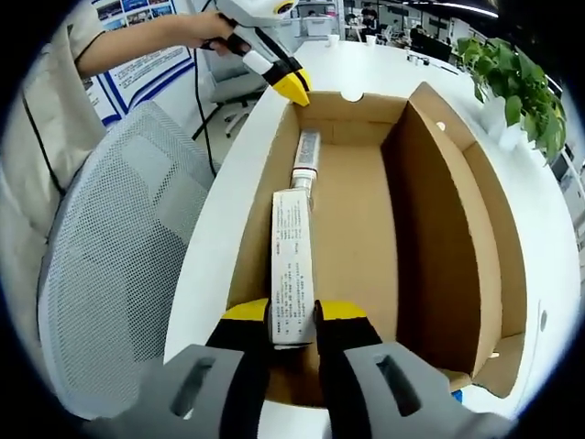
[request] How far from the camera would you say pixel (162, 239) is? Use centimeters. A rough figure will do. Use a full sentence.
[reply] In this image, the depth of pixel (162, 239) is roughly 22cm.
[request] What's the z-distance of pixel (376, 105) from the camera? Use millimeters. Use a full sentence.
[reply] Along the camera's viewing axis, pixel (376, 105) is 197mm out.
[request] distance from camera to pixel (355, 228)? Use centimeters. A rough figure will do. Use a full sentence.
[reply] Pixel (355, 228) has a depth from the camera of 20cm.
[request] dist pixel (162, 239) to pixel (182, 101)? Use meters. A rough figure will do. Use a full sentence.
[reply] The actual distance between pixel (162, 239) and pixel (182, 101) is close to 1.84m.
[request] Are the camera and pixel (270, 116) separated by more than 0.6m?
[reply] no
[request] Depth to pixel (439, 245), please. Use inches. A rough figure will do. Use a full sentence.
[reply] The camera is separated from pixel (439, 245) by 5in.
